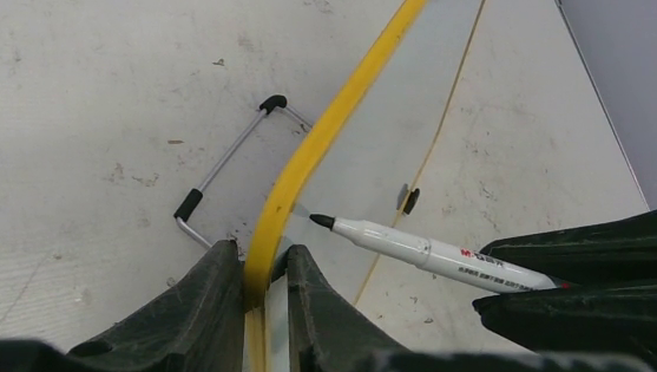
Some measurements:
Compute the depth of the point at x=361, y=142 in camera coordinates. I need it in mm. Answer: 174 mm
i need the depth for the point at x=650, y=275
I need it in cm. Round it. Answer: 17 cm
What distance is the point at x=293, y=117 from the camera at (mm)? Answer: 470 mm
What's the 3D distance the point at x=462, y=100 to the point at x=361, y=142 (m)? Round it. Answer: 0.49 m
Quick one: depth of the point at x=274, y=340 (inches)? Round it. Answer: 6 in
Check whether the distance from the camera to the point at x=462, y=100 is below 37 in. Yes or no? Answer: Yes
